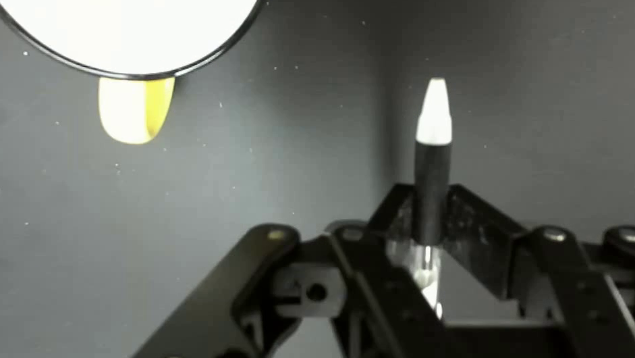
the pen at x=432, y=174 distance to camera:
16 cm
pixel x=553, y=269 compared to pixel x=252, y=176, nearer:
Pixel x=553, y=269
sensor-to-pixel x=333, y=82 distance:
26 cm
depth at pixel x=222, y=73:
25 cm
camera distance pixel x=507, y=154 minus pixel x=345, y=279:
17 cm
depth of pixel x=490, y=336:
9 cm
